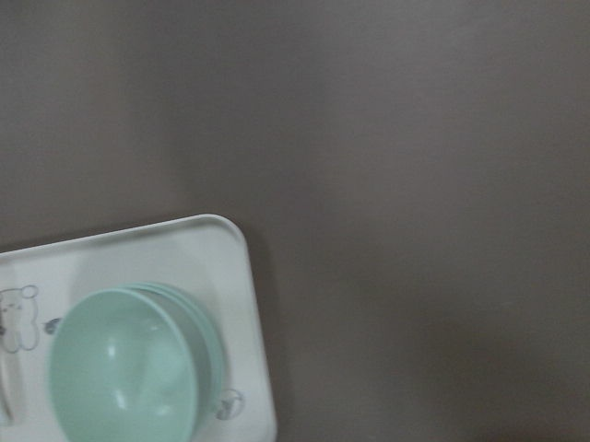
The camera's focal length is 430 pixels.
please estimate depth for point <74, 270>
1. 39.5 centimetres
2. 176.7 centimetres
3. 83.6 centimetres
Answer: 1
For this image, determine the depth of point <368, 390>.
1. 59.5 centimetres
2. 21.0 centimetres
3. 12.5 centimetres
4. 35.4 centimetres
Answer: 4
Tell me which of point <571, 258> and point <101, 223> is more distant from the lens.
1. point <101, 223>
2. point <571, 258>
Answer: 1
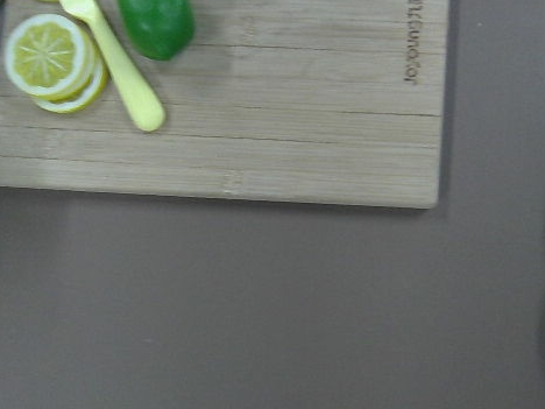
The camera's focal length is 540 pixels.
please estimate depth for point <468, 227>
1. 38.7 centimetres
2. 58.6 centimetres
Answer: 1
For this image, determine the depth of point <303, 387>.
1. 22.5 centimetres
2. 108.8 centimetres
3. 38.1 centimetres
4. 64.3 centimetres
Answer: 3
